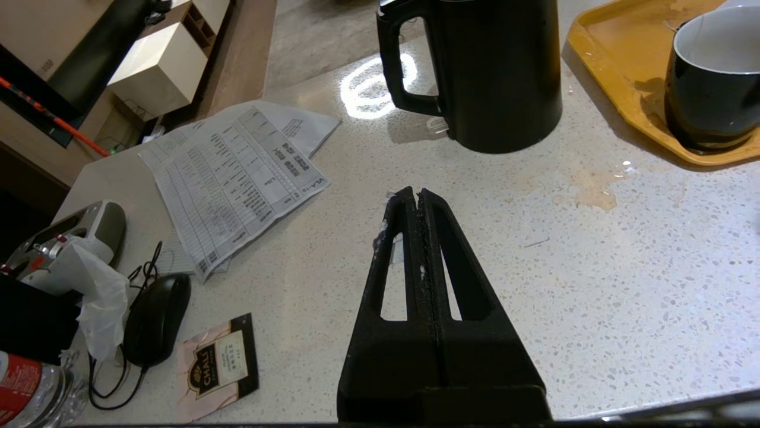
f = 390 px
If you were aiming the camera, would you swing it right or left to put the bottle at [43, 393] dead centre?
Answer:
left
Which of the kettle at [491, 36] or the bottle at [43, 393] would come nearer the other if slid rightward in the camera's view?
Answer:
the bottle
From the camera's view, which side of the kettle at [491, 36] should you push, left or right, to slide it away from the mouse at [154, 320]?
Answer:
left
